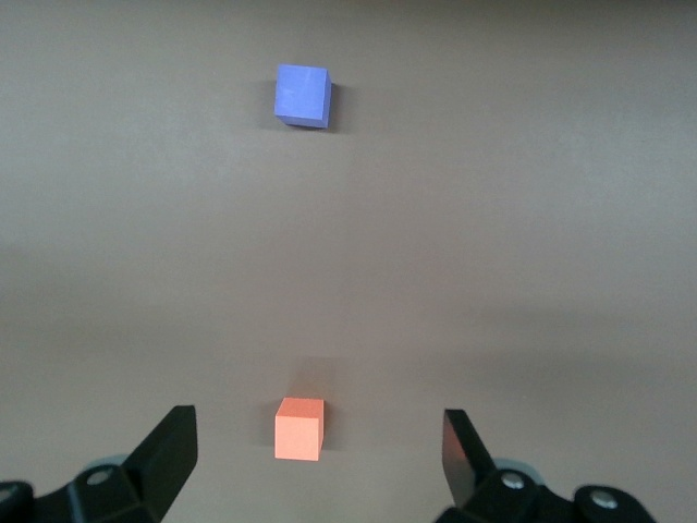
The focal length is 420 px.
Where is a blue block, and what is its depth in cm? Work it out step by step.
Location: (303, 86)
Opposite edges: (275, 94), (330, 98)
Apparent span = √((330 - 275)² + (98 - 94)²) = 55 px
Actual span ≈ 6.6 cm
Distance from the camera = focal length × actual span / apparent span = 420 × 6.6 / 55 = 50.4 cm
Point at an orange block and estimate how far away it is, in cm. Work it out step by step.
Location: (301, 414)
Opposite edges: (298, 458), (300, 399)
Apparent span = √((300 - 298)² + (458 - 399)²) = 59 px
Actual span ≈ 8.0 cm
Distance from the camera = focal length × actual span / apparent span = 420 × 8.0 / 59 = 56.9 cm
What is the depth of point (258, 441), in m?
0.640
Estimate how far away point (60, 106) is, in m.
0.578
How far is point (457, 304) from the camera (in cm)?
59.4
